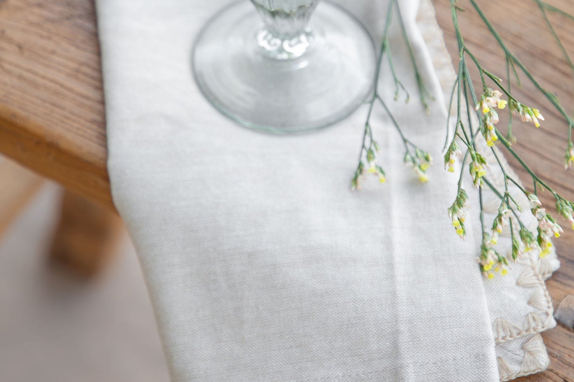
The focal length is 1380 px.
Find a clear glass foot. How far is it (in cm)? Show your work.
Location: (284, 61)
Opposite edges: (192, 58), (374, 65)
Size in the image = sqrt((374 - 192)^2 + (65 - 58)^2) = 182 px
Physical size: about 8.5 cm
Depth = focal length * physical size / size in the image = 1380 * 8.5 / 182 = 64.5 cm
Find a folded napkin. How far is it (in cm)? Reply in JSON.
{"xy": [292, 232], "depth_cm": 58.9}
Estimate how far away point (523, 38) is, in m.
0.668
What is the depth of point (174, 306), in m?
0.579
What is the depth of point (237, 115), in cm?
62.5
